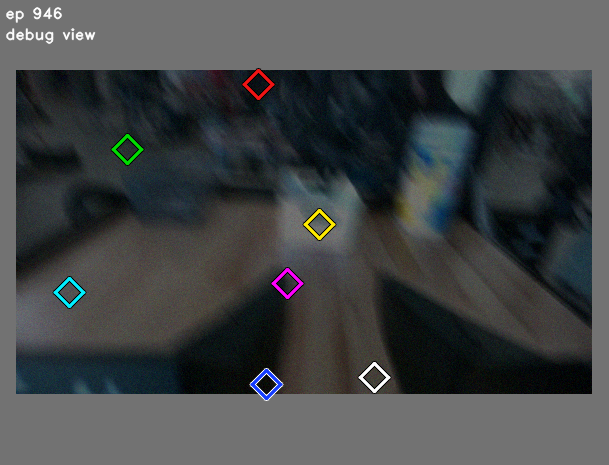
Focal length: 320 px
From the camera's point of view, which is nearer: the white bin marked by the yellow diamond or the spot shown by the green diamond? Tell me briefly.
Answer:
The white bin marked by the yellow diamond is closest.
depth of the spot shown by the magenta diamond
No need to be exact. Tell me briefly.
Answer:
10 cm.
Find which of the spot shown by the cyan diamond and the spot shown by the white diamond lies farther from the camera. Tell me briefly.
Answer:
The spot shown by the cyan diamond is farther.
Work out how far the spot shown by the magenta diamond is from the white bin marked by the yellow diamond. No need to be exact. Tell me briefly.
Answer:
Around 42 cm.
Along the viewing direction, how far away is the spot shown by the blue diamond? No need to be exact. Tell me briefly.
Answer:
Roughly 7 cm from the viewpoint.
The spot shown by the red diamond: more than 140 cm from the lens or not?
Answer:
Yes.
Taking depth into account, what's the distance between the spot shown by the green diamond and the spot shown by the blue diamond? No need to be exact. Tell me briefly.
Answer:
~532 cm
